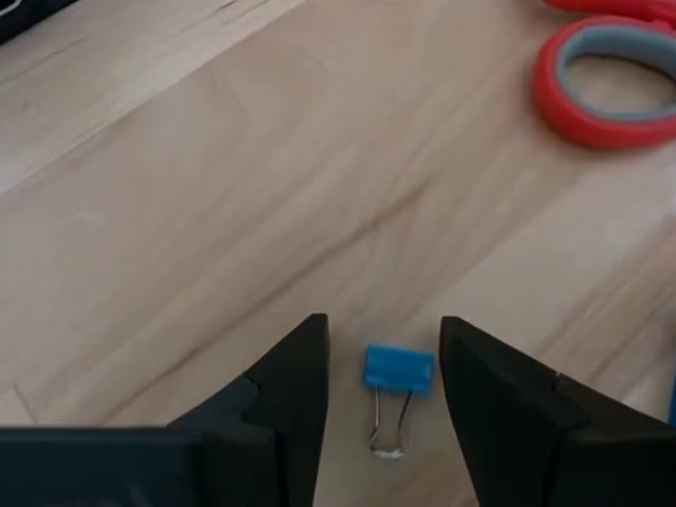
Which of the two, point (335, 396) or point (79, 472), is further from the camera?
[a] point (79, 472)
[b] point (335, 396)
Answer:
[b] point (335, 396)
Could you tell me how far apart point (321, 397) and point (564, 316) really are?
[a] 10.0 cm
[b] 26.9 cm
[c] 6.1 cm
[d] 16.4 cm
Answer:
[c] 6.1 cm
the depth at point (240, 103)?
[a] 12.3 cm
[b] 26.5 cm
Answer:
[a] 12.3 cm
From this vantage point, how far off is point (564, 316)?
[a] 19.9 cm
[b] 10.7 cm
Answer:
[b] 10.7 cm
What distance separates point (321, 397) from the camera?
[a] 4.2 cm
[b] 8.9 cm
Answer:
[b] 8.9 cm
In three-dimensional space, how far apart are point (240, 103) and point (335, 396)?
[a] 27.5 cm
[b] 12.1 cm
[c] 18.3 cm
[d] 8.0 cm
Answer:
[d] 8.0 cm
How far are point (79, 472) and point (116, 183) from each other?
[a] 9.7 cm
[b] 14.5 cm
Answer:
[a] 9.7 cm
